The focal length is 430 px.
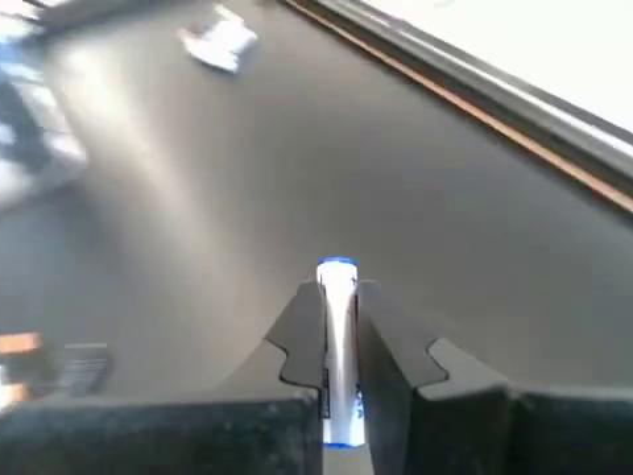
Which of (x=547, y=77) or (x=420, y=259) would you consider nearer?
(x=420, y=259)

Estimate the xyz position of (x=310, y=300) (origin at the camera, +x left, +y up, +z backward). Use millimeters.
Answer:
(1, -14, -97)

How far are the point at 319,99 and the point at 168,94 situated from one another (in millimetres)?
158

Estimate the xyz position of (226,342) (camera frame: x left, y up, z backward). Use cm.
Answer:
(5.6, -6.5, -26.1)

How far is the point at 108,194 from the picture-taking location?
1.126ft

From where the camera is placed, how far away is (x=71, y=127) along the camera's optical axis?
15.91 inches

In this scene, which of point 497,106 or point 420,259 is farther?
point 497,106

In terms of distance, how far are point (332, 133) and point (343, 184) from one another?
0.061 metres

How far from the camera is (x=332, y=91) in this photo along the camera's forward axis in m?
0.411

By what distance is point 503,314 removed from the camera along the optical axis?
26.5 centimetres

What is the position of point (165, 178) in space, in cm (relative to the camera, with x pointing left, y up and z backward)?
(12.7, 4.9, -35.1)

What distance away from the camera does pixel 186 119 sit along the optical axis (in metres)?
0.399

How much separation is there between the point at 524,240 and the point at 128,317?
0.890ft

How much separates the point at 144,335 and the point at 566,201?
0.308 metres

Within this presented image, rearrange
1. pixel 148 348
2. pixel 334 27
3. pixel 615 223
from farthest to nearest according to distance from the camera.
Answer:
pixel 334 27, pixel 615 223, pixel 148 348

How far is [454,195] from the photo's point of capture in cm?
32.4

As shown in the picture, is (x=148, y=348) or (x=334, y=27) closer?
(x=148, y=348)

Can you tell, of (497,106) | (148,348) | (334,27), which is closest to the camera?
(148,348)

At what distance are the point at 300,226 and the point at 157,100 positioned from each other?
22.4 centimetres

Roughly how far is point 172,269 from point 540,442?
0.283 m

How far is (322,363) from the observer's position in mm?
70

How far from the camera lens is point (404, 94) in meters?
0.403

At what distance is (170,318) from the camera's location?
272mm
